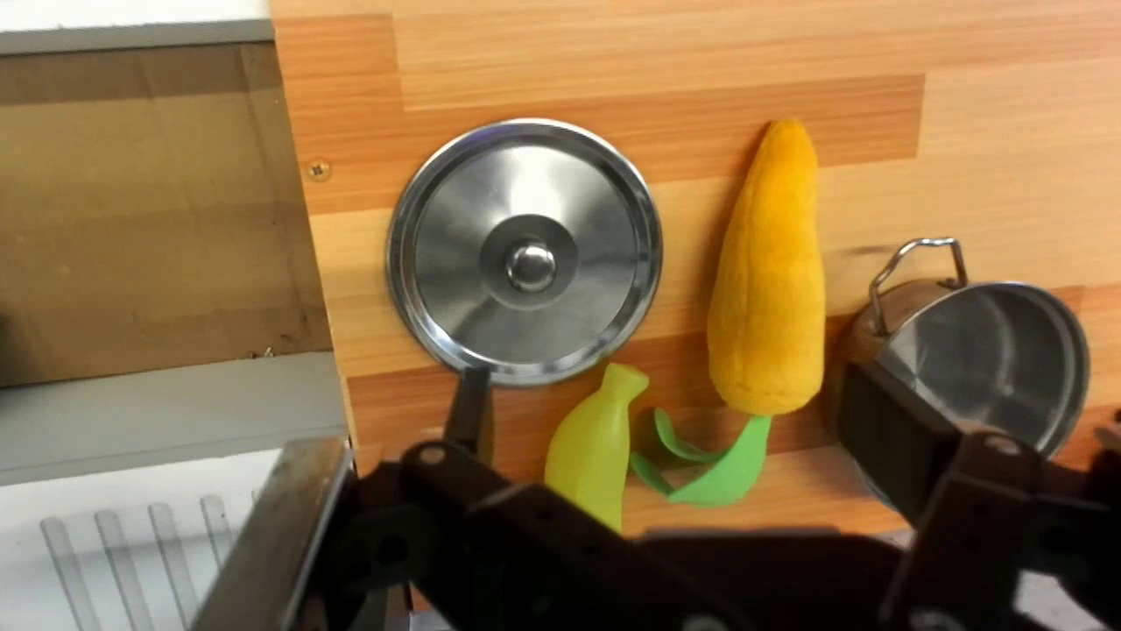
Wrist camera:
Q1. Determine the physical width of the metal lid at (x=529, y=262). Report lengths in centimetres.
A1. ~9.9cm.

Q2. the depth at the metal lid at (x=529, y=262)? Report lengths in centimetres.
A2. ~23.4cm.

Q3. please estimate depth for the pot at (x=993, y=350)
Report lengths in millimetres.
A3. ~245mm.

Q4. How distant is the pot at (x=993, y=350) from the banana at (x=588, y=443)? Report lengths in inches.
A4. ~6.2in.

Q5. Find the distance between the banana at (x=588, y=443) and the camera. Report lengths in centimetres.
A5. ~24.2cm.

